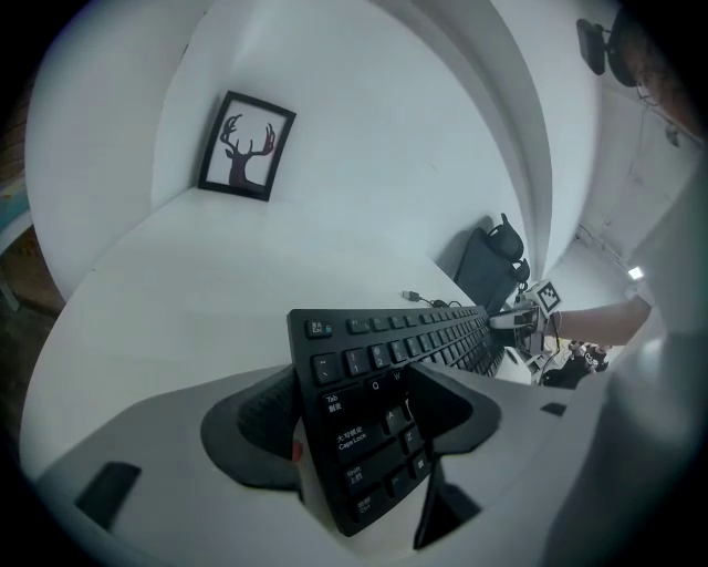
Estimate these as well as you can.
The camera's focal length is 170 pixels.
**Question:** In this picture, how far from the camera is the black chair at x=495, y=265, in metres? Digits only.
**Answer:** 0.771

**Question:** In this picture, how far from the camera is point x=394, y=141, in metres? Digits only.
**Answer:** 0.353

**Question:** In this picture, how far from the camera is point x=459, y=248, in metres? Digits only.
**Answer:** 0.768

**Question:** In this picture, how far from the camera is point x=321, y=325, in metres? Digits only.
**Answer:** 0.102

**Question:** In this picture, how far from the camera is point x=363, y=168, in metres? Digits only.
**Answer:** 0.383

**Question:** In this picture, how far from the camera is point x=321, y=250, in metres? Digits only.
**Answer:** 0.263

